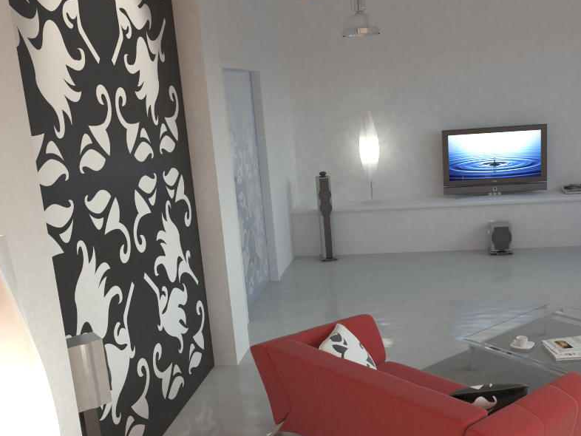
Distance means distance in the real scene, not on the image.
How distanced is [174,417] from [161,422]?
24 centimetres

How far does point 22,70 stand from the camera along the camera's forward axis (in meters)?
3.12

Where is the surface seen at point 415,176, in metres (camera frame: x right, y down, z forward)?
(1.76, -0.58, 9.16)

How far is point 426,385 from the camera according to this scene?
154 inches

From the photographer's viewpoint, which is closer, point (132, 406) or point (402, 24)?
point (132, 406)

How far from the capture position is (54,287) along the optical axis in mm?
2907

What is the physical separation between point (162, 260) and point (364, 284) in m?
3.38

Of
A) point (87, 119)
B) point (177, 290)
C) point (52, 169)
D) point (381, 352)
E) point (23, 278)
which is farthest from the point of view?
point (177, 290)

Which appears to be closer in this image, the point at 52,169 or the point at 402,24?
the point at 52,169

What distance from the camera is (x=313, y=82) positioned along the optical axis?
918 cm

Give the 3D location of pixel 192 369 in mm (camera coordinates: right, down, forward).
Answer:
(-749, 1158, 5029)

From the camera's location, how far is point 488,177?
28.7 ft

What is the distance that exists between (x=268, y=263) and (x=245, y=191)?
1.21 meters

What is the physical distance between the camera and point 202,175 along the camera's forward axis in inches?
206

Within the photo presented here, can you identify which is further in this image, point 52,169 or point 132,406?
point 132,406

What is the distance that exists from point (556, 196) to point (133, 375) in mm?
6250

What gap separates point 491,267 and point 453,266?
18.1 inches

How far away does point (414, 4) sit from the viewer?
28.6 ft

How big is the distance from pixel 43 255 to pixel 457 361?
11.2 ft

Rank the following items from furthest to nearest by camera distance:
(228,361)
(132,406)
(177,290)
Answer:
(228,361) > (177,290) > (132,406)

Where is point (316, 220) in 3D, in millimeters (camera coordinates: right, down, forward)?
(350, 36, 8938)

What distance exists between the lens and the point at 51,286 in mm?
2885

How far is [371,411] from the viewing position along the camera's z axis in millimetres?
3245
